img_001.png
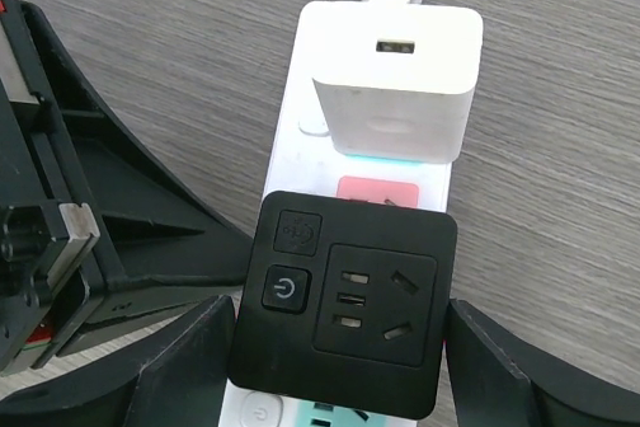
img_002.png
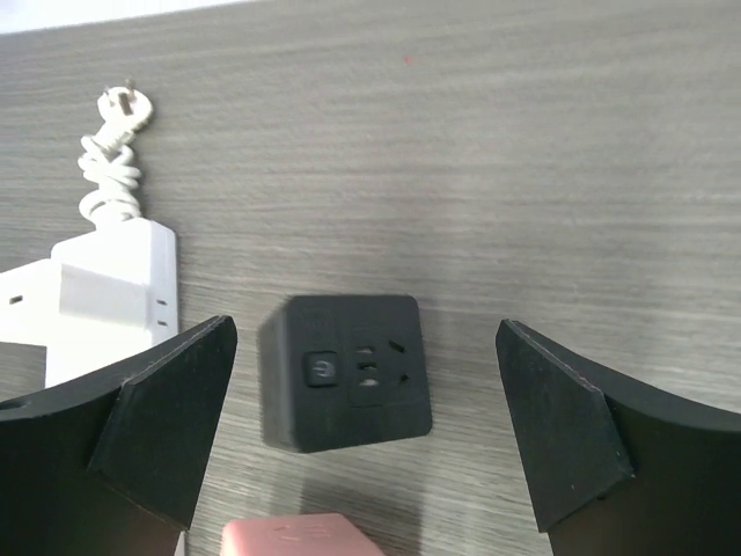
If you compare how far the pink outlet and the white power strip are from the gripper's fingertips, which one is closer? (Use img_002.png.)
pink outlet
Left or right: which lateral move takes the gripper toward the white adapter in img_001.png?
right
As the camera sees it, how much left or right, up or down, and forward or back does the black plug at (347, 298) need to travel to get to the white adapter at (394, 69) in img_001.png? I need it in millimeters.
15 to the right, 69 up, 17 forward
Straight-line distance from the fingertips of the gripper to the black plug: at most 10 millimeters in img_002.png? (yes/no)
No.
